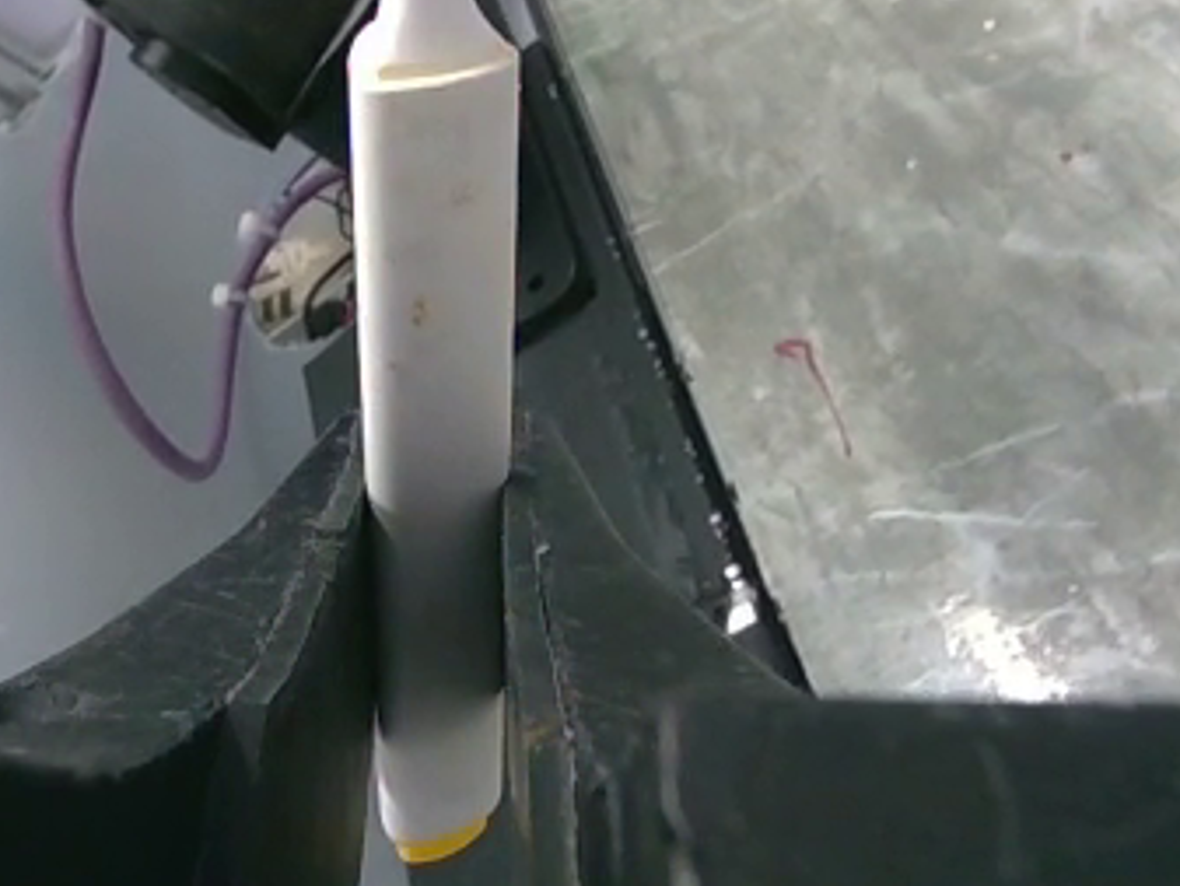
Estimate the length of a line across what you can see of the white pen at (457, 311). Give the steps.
Actual size ~ 1.3 cm
Edge pixels: (358, 311), (512, 311)
Size in the image = 512 - 358 = 154 px
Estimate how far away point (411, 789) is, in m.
0.131
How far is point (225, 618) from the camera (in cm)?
9.0
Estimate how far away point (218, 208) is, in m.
0.581
